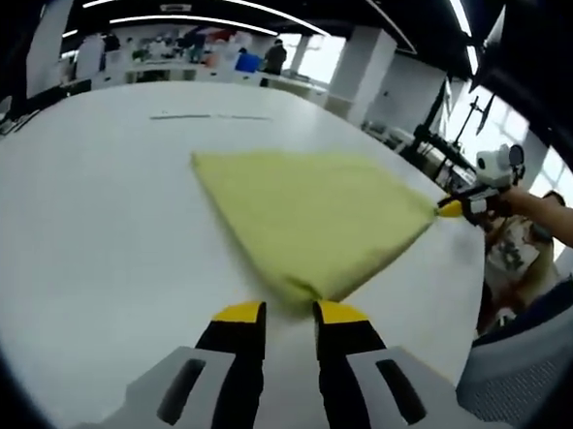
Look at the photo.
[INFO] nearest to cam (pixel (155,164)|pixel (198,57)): pixel (155,164)
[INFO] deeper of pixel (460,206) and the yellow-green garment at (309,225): pixel (460,206)
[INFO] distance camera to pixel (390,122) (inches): 149.4
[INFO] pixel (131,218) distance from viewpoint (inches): 5.6
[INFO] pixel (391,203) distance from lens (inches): 11.6
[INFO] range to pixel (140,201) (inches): 6.3
